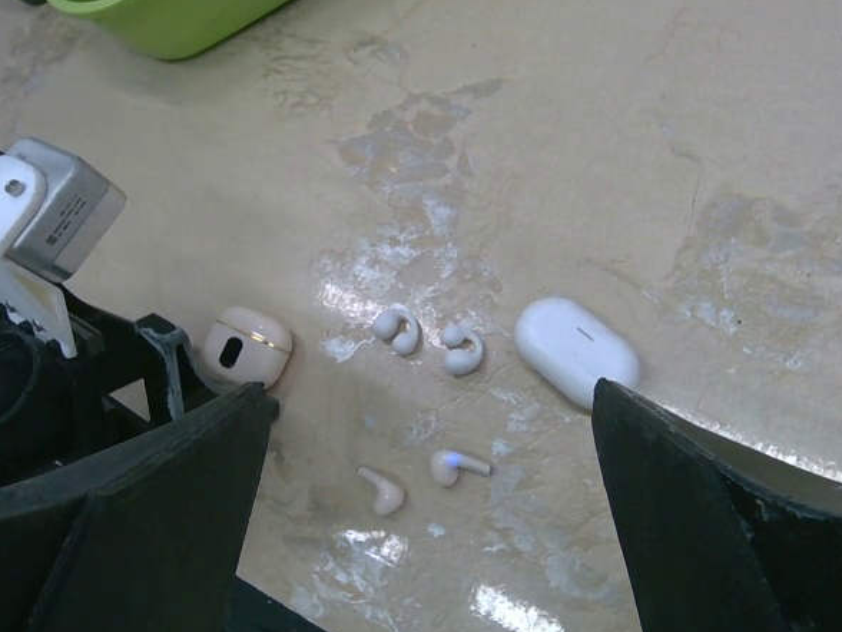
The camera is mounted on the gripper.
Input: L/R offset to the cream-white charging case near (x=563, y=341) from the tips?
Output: Right 6 cm
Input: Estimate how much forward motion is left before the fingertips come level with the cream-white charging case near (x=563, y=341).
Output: 9 cm
